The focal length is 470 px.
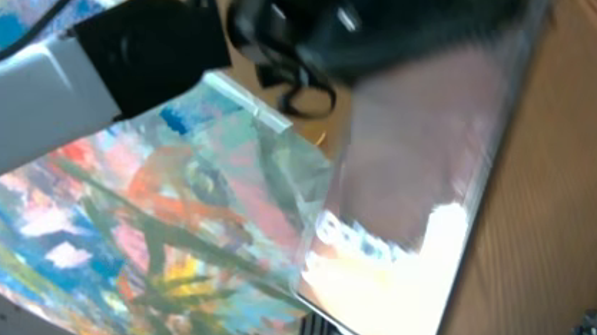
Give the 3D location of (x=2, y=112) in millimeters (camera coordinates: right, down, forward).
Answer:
(-153, -28, 250)

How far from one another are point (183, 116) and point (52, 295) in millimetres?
916

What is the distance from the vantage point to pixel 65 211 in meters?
1.17

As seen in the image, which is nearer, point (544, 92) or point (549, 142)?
point (549, 142)

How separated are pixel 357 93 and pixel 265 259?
993 mm

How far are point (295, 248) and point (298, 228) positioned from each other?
7.2 cm

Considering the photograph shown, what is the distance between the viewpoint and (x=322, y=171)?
94.0 centimetres

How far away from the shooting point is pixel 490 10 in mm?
142

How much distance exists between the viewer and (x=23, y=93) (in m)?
0.25

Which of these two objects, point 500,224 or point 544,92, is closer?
point 500,224

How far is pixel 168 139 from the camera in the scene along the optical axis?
95.6 cm

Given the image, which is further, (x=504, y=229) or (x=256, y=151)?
(x=256, y=151)

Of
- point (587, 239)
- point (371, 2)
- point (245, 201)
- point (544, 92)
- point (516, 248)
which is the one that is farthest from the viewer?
point (245, 201)

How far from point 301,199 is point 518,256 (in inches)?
24.96

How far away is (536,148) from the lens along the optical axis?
450mm

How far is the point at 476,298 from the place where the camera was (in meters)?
0.41

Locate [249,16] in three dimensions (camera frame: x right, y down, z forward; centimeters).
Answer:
(-2.0, -6.2, 19.7)

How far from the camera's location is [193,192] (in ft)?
3.43

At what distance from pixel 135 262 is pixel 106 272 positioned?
121mm

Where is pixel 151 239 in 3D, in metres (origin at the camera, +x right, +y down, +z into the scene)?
(-0.369, 0.183, 1.182)

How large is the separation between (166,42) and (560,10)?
0.50m

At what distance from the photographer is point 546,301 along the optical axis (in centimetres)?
34.7

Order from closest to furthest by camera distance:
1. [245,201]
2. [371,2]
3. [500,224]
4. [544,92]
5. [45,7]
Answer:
[371,2], [500,224], [544,92], [45,7], [245,201]
